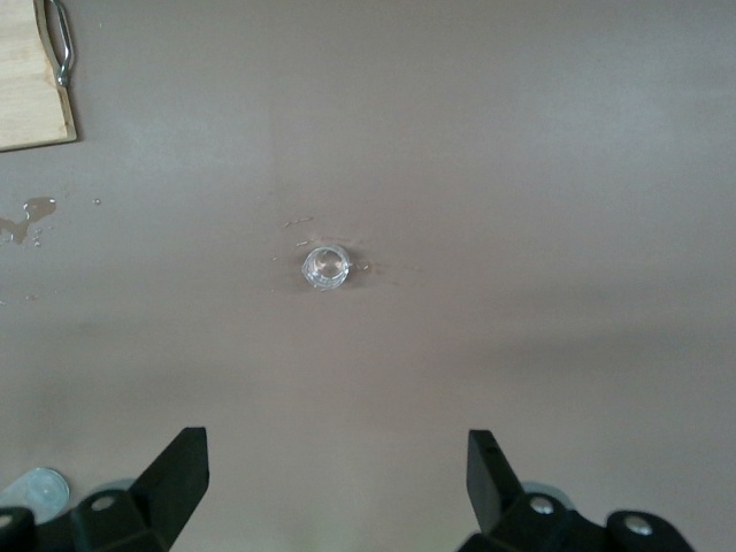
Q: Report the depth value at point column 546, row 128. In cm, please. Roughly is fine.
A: 52 cm
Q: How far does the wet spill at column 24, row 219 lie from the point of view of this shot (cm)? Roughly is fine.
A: 56 cm
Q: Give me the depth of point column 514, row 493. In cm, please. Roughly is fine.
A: 11 cm
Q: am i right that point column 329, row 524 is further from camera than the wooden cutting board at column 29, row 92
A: Yes
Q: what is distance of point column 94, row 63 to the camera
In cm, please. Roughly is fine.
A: 52 cm
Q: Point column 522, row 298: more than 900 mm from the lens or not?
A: No
